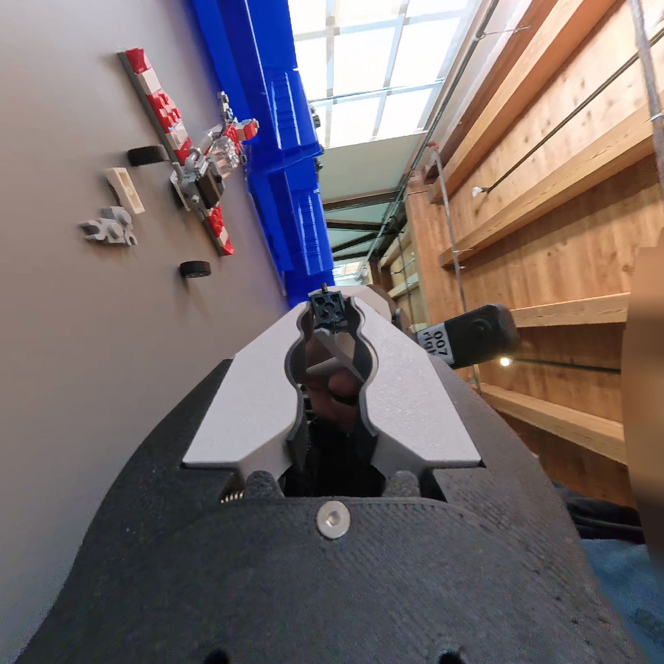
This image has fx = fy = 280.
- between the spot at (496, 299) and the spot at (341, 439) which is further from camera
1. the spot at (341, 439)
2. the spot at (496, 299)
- 2
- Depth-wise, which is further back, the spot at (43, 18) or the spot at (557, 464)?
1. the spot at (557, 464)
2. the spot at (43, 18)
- 1
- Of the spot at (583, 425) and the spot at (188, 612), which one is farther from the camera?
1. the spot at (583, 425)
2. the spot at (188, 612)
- 1
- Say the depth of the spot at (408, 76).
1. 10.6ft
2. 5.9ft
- 1
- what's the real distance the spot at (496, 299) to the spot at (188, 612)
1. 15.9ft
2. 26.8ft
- 1
